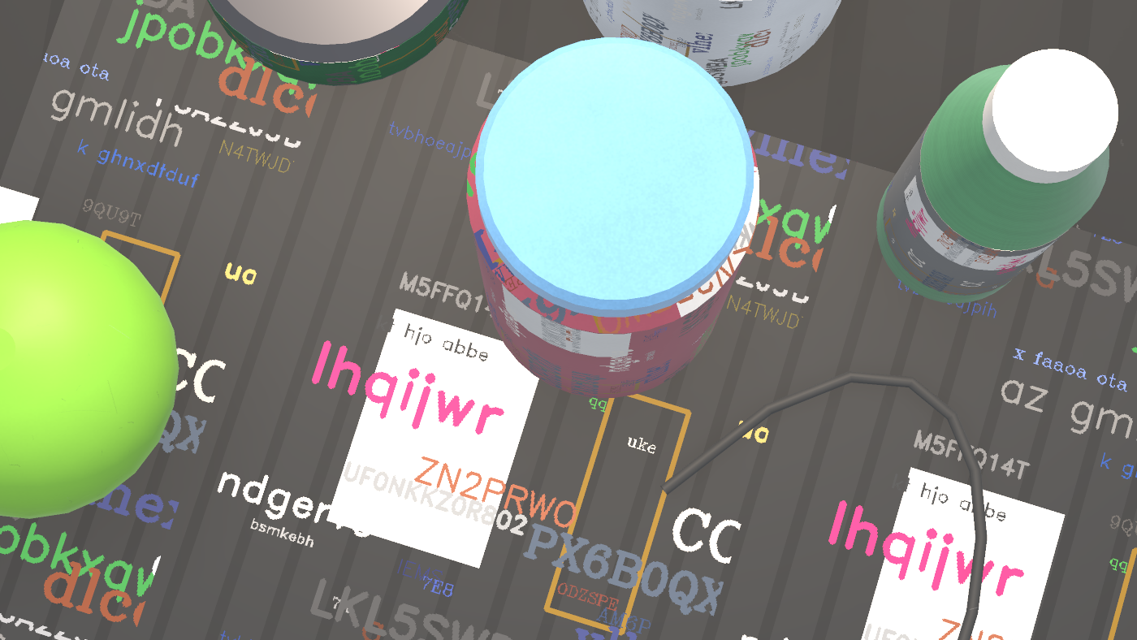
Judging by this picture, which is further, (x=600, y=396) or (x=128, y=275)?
(x=600, y=396)

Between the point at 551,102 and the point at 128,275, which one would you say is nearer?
the point at 551,102

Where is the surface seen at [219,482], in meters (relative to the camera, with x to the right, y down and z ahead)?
(-0.103, 0.048, 0.664)

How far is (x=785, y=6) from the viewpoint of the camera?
1.981 feet

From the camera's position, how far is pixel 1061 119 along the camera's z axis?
1.754 ft

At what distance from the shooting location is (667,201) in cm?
52.1

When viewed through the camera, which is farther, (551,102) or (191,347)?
(191,347)

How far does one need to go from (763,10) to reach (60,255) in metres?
0.201

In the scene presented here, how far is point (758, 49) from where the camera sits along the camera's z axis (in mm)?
641

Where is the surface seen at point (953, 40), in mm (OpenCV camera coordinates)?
(117, -85, 685)

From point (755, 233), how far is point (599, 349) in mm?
127

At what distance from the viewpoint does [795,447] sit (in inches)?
26.19

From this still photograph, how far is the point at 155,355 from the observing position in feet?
2.018

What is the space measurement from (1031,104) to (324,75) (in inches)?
8.88

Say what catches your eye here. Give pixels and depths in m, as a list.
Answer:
- jar [611,214]: 0.520 m

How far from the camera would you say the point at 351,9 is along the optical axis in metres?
0.650

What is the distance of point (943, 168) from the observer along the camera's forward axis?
1.876 ft

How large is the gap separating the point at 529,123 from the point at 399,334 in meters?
0.161
